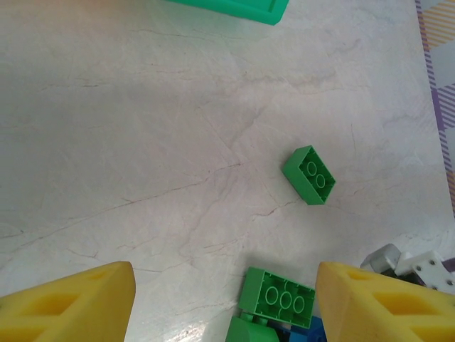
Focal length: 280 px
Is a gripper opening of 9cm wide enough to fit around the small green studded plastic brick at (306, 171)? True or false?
true

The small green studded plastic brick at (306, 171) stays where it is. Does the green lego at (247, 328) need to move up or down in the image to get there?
up

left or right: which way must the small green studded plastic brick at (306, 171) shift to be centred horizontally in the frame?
left

